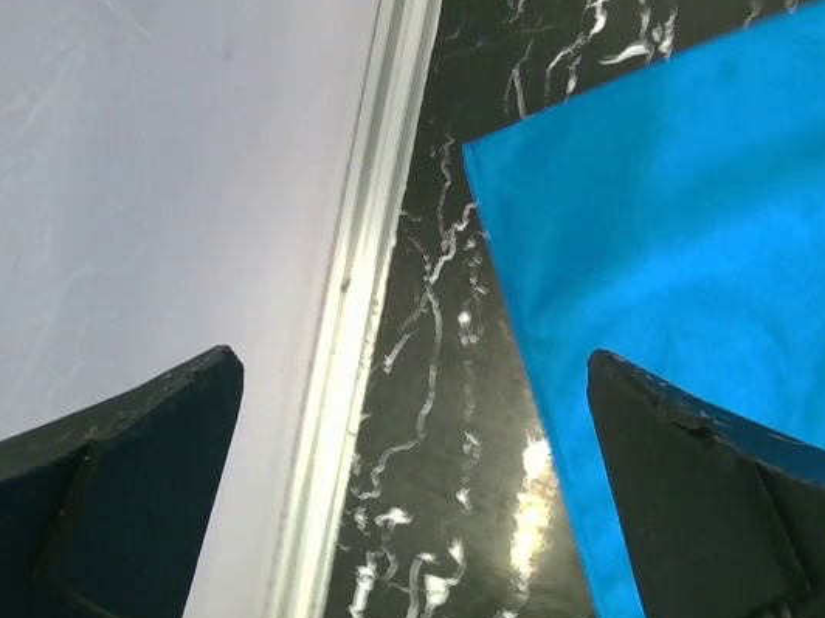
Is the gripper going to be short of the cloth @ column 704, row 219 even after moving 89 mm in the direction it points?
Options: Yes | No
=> Yes
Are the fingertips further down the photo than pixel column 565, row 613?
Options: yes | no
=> no
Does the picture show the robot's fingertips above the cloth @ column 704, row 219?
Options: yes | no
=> no
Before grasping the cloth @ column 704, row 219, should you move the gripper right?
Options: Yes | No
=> Yes
